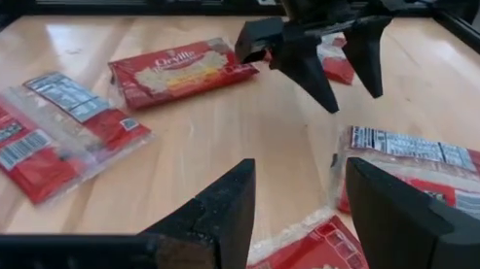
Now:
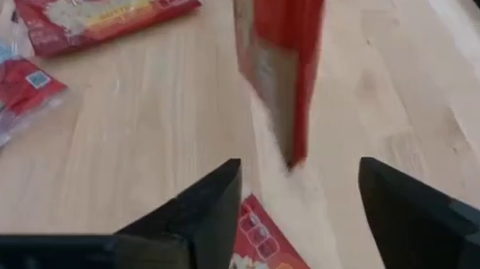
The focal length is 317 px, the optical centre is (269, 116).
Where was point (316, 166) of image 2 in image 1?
hidden
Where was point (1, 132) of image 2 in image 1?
[98, 163]
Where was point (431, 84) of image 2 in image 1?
[474, 130]
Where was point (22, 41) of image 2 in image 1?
[117, 96]
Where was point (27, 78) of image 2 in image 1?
[121, 122]
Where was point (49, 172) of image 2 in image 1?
[135, 197]
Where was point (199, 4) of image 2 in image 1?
[257, 71]
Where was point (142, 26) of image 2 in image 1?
[211, 88]
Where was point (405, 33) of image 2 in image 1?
[440, 92]
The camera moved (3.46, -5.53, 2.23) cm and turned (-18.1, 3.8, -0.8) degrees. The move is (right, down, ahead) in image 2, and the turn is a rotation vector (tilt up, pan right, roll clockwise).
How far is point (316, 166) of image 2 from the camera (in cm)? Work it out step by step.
In image 1: hidden, so can't triangulate
Depth by eye ≈ 24.3 cm
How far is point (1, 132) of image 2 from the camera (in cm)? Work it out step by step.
In image 1: (98, 163)
Lens distortion: small
Without the rotation = (98, 163) rotated by (18.1, -3.8, 0.8) degrees = (69, 59)
Disparity in y = 59 − 132 = -73 px
Pixels from centre = 59 − 116 = -57 px
Depth = (focal length × move down − pixels from centre × move ahead) ÷ disparity = (317 × (-5.53) − (-57) × 2.23) ÷ (-73) = (-1753.01 − (-127.11)) ÷ (-73) = -1625.9 ÷ (-73) = 22.3 cm
